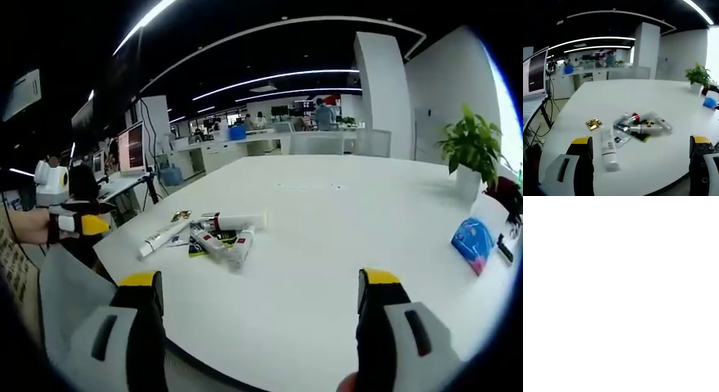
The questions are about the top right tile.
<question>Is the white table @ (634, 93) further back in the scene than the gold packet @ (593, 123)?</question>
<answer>yes</answer>
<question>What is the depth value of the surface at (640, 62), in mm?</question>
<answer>Estimated at 2551 mm.</answer>
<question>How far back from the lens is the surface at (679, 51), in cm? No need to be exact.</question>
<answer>Looks like 206 cm.</answer>
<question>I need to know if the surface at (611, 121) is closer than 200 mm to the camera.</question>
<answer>no</answer>
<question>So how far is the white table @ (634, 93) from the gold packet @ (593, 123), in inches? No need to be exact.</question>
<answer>Roughly 17 in in a straight line.</answer>
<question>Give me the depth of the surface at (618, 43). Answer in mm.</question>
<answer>That's 5067 mm.</answer>
